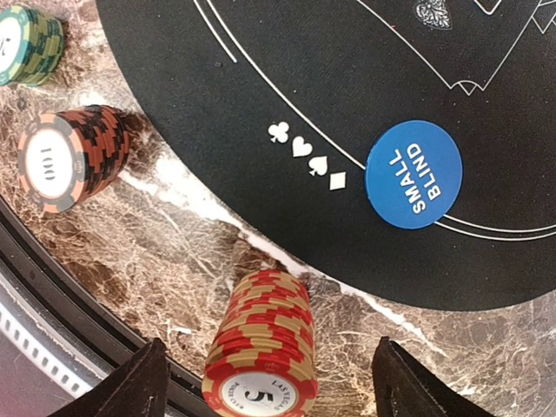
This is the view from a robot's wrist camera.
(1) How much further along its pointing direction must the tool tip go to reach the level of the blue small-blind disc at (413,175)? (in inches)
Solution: Something like 2.1 in.
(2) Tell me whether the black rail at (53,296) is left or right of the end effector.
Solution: Left, that's it.
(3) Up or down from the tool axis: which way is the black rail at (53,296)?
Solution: The gripper should go down.
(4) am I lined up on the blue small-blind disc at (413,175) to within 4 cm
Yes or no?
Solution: No
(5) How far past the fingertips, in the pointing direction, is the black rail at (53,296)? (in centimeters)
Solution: 5.2 cm along the approach axis.
